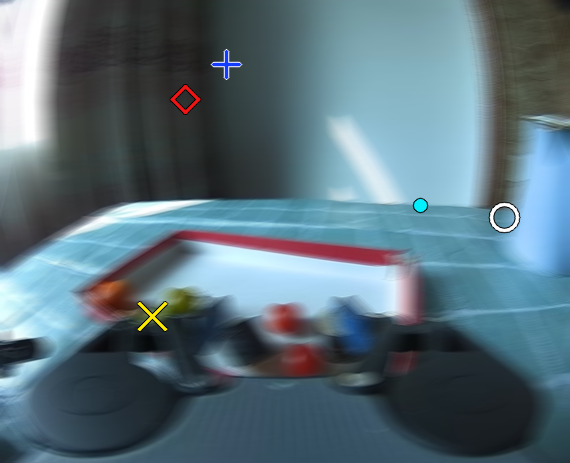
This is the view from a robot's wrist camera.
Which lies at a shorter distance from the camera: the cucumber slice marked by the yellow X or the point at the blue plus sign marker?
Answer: The cucumber slice marked by the yellow X
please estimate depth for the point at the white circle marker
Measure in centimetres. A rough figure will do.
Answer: Approximately 46 cm
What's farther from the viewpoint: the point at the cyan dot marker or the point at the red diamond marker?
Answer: The point at the red diamond marker
